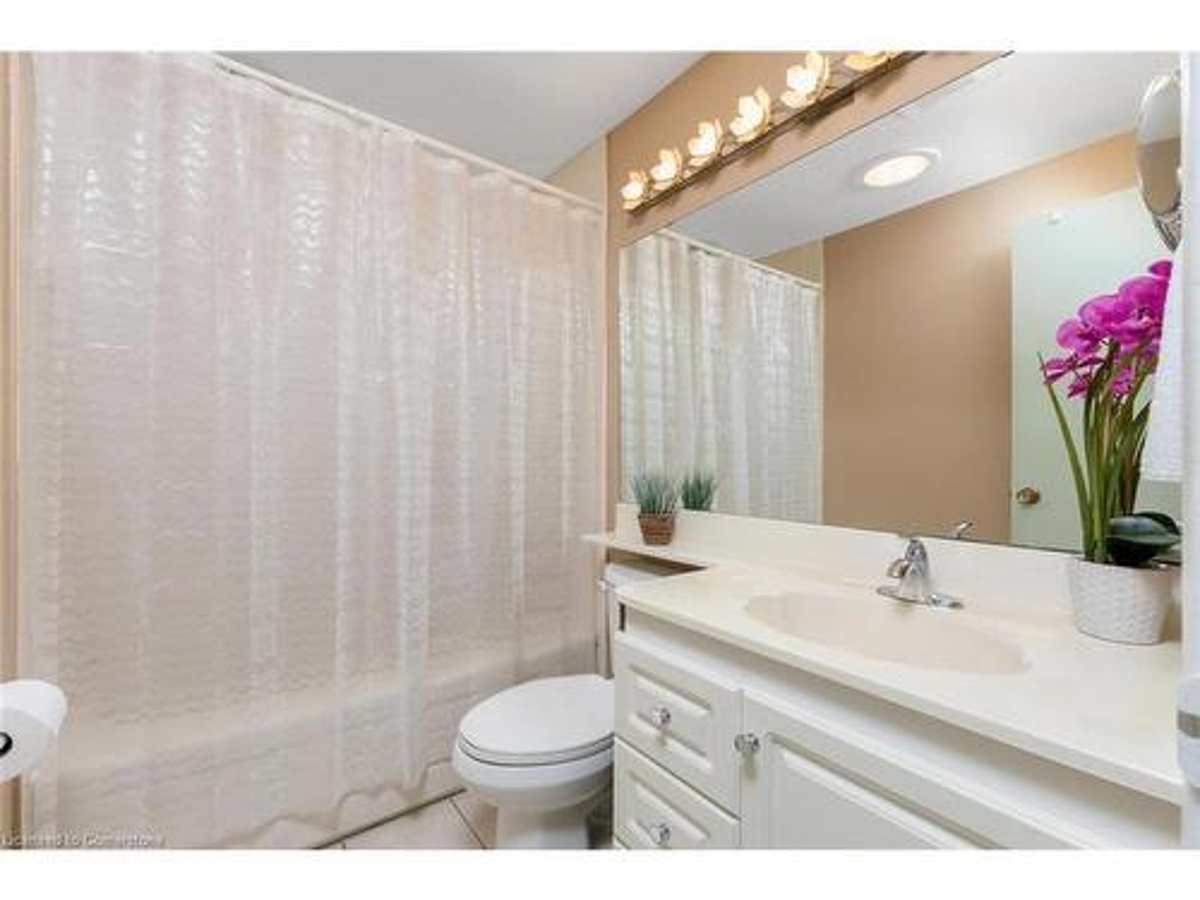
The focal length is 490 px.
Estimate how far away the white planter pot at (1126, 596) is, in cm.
72.9
